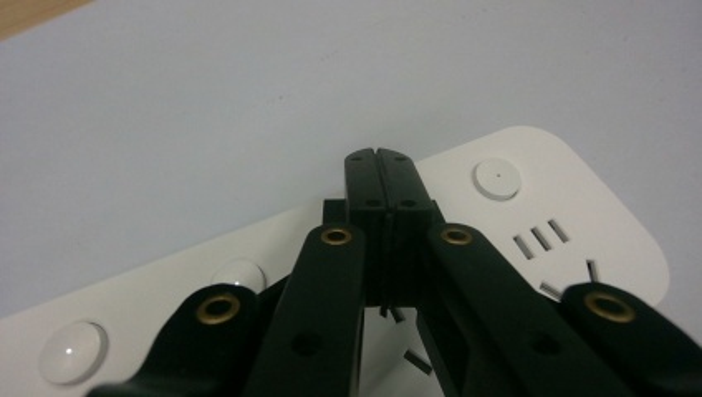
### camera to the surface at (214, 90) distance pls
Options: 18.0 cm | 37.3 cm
18.0 cm

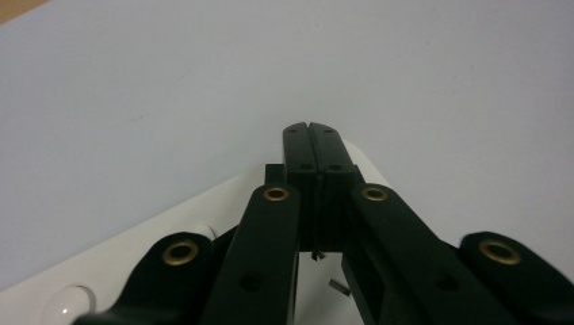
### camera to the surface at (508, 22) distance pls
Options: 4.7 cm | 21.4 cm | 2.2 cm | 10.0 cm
21.4 cm

